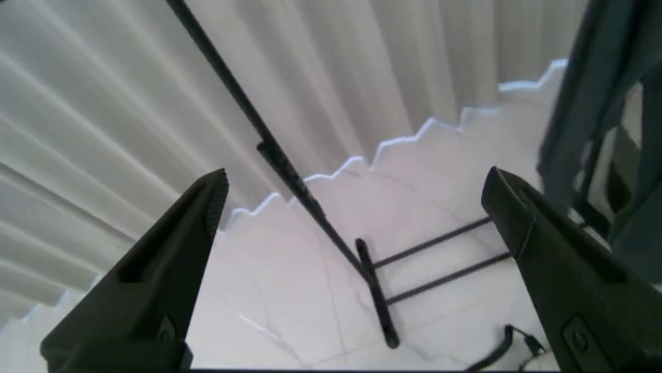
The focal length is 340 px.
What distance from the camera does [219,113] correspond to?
4.139 ft

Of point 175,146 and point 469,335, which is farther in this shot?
point 175,146

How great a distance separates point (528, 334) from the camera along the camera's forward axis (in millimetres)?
913

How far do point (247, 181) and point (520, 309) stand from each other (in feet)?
3.761

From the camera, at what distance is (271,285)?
1.347m

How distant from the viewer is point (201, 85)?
1177 mm

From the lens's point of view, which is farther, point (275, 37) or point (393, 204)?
point (393, 204)

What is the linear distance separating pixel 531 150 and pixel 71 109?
1.638 meters

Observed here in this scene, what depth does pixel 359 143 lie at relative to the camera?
148.6 centimetres

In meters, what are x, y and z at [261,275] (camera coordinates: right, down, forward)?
(-0.281, 0.366, 1.399)

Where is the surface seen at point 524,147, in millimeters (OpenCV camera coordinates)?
(754, -150, 1290)

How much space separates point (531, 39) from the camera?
1318mm

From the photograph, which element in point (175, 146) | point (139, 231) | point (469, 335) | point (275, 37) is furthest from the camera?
point (139, 231)

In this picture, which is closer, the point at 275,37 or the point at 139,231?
the point at 275,37

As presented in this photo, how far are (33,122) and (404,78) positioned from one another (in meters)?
1.317

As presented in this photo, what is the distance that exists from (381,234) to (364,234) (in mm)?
68

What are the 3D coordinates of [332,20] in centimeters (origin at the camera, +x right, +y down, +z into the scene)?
(1.2, -55.8, 112.7)

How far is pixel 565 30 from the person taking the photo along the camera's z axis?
1.321 metres

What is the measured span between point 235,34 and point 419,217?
2.987 feet

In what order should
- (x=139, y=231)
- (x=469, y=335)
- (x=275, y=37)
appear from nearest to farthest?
(x=469, y=335)
(x=275, y=37)
(x=139, y=231)

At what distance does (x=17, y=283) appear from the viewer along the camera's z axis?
64.12 inches

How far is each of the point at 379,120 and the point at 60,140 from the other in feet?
3.971

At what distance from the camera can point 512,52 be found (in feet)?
4.488
